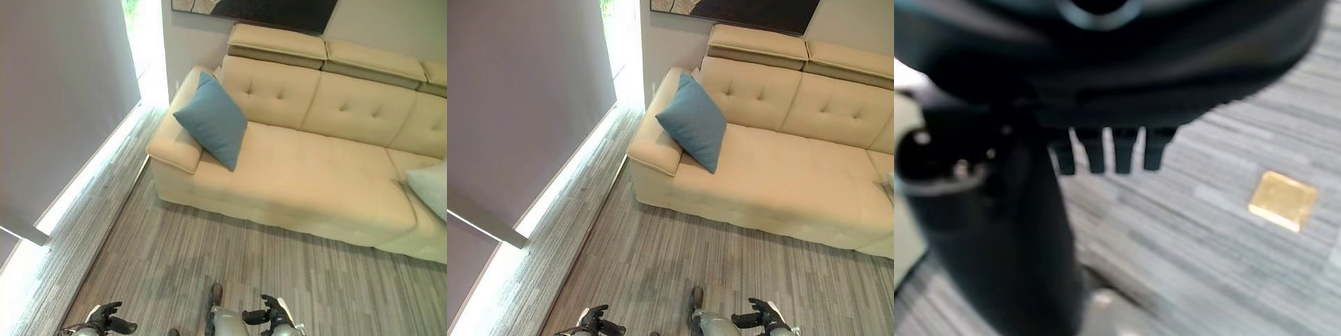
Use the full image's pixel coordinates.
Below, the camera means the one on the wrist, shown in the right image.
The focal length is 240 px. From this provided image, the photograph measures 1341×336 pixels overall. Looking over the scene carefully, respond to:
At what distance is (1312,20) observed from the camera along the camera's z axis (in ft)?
0.177

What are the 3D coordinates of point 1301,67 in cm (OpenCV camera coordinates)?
(52.0, -28.1, 68.1)

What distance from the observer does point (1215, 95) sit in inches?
2.54

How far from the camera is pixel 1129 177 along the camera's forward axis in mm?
702

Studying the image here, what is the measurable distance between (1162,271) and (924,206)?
0.580 meters

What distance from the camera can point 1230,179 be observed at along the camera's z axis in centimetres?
61.4

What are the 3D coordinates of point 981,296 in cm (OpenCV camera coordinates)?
(-4.8, 4.6, 8.5)

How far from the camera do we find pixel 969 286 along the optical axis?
3.21 inches

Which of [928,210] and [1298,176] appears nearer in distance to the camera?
[928,210]

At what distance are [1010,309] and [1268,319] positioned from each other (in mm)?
580

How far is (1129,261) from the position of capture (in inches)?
23.69

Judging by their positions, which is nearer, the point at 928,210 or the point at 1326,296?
the point at 928,210

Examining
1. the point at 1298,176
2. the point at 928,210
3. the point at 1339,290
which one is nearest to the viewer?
the point at 928,210

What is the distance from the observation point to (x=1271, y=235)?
0.536 m

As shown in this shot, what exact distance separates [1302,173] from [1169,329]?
18.84 inches

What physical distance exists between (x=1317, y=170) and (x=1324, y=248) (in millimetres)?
180

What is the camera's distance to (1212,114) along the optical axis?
0.708 meters
